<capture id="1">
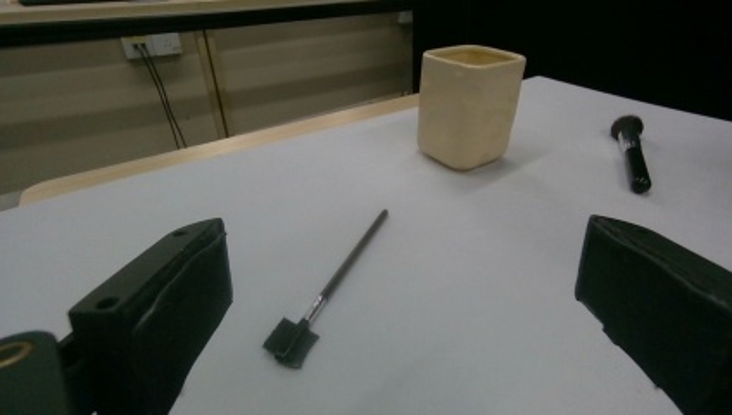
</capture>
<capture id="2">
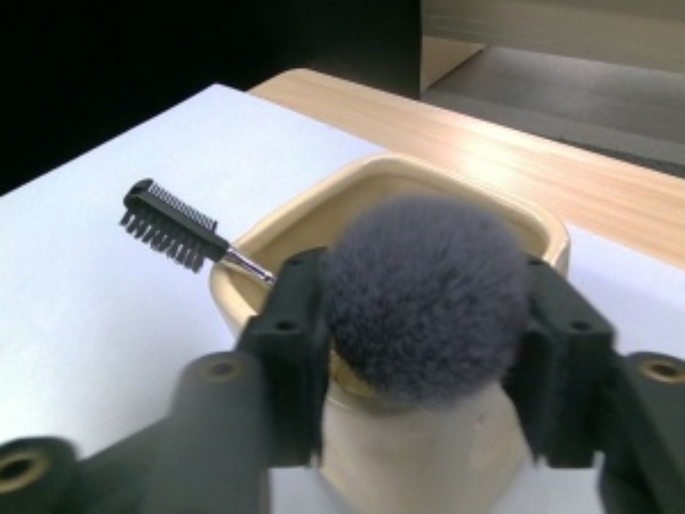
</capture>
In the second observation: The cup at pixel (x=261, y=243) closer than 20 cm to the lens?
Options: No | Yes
Yes
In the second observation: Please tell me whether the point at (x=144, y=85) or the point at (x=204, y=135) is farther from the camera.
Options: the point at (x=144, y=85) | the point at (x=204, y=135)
the point at (x=144, y=85)
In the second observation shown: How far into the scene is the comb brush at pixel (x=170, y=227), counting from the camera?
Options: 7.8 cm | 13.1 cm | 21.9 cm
13.1 cm
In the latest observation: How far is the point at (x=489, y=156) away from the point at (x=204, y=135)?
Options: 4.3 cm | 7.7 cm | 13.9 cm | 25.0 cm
25.0 cm
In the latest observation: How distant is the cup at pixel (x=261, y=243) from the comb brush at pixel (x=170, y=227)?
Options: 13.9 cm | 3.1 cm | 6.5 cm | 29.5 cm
3.1 cm
